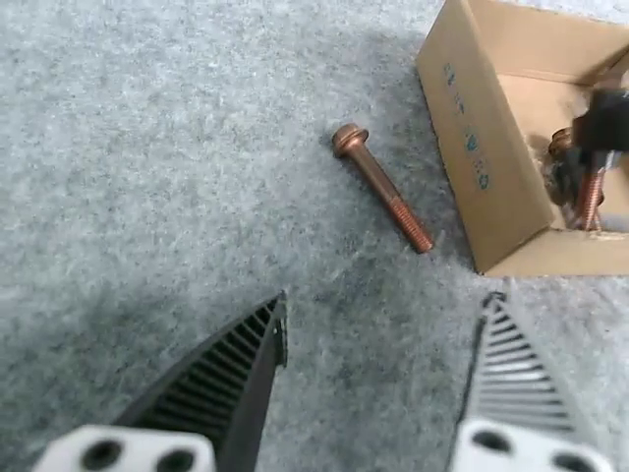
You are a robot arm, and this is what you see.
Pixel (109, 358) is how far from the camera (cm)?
approximately 16.3 cm

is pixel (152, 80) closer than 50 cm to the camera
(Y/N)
Y

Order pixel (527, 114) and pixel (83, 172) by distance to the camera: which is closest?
pixel (83, 172)

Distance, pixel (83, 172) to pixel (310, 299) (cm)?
approximately 11.9 cm

